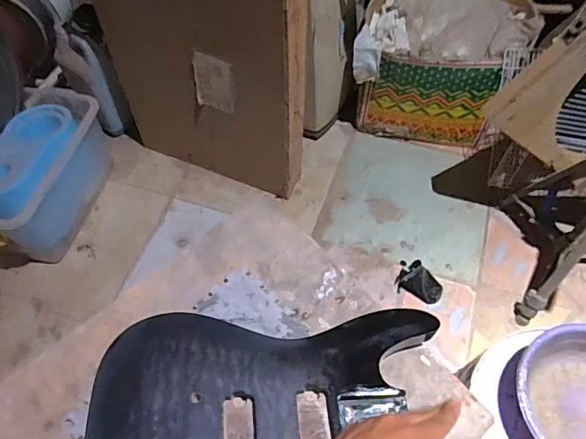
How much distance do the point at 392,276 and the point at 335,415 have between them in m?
0.64

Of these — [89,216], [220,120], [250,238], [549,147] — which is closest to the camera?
[250,238]

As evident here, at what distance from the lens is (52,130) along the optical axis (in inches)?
44.98

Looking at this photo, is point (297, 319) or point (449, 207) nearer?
point (297, 319)

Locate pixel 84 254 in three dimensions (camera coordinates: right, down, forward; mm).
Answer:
(-545, 92, 1185)

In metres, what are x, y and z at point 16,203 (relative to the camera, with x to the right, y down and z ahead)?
(-0.636, -0.038, 1.025)

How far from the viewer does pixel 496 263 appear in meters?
1.16

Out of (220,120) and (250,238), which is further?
(220,120)

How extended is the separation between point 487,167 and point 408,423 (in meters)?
0.93

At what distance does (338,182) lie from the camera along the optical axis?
1.28 m

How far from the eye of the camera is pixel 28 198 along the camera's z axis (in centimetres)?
101.5

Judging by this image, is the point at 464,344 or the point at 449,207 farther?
the point at 449,207

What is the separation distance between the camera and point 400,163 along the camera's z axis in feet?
4.37

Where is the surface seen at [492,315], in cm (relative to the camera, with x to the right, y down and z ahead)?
(44.3, 21.4, 110.2)

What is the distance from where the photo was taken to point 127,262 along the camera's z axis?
1.16 meters

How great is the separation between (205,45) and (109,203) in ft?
1.75

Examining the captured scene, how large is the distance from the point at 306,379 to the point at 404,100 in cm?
88.0

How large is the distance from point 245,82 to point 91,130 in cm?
46.8

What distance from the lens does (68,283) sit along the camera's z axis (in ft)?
3.72

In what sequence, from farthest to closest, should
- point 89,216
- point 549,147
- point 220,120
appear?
point 89,216 → point 220,120 → point 549,147

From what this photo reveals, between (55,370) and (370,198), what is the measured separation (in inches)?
34.44

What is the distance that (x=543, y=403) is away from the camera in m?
0.68

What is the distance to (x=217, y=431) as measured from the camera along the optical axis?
527mm
